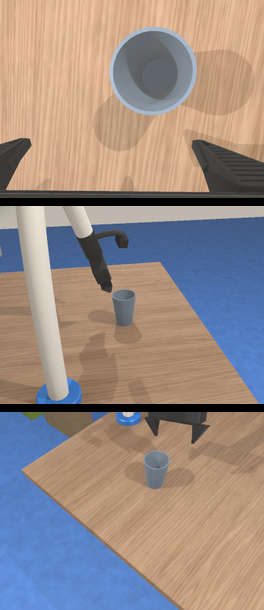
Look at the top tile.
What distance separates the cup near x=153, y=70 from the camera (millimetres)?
roughly 235mm
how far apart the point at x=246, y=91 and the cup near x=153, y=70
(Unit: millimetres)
roughly 110mm
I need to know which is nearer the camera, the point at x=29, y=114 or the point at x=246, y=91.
the point at x=246, y=91
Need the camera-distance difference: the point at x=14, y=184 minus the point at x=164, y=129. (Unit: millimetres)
roughly 58mm
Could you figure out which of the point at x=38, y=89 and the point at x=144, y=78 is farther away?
the point at x=38, y=89
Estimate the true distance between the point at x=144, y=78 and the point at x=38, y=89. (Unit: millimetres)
roughly 160mm
